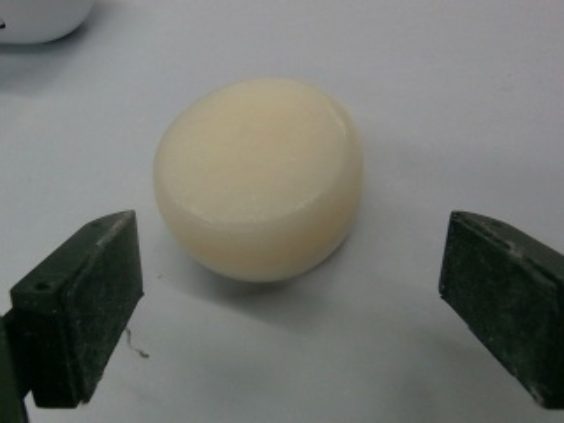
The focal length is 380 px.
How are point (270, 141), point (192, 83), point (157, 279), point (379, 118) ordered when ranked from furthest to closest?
point (192, 83) > point (379, 118) > point (157, 279) > point (270, 141)

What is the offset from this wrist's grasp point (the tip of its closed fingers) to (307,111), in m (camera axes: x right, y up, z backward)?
(0.005, 0.036, -0.002)

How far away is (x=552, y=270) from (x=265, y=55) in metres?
0.160

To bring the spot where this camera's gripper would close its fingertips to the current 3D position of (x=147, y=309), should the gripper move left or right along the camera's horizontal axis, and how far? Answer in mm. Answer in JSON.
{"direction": "left", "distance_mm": 48}

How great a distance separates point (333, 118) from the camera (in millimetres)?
114

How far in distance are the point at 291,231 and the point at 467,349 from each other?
0.192 ft

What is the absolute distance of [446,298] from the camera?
0.107 metres

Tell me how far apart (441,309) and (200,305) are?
0.074 metres

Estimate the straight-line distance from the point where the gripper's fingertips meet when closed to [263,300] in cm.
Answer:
2.6

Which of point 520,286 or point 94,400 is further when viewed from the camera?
point 94,400

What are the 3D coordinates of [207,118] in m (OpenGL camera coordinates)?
(-0.024, 0.029, -0.119)

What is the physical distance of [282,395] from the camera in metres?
0.108

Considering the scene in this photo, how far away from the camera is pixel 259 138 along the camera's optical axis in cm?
11.2

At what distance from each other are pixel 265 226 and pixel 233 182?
0.016 metres

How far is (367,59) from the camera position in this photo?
0.576 feet

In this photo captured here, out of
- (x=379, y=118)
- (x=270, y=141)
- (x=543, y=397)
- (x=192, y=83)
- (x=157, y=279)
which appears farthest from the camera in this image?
(x=192, y=83)

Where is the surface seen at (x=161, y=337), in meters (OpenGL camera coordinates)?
(-0.039, -0.041, -0.121)

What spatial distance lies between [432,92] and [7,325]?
0.524ft

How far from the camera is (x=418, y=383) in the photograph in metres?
0.105

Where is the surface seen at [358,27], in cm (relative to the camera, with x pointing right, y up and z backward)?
(3.7, 9.0, -18.9)

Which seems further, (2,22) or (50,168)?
(2,22)

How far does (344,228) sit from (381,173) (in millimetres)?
41

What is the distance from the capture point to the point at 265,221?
10.1 centimetres

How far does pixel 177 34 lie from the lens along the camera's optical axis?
21.4 centimetres

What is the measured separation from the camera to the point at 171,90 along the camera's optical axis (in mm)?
187

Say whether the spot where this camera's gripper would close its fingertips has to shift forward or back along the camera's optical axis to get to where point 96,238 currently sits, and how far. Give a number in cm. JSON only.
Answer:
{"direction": "back", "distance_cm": 3.5}

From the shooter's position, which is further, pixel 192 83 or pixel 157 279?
pixel 192 83
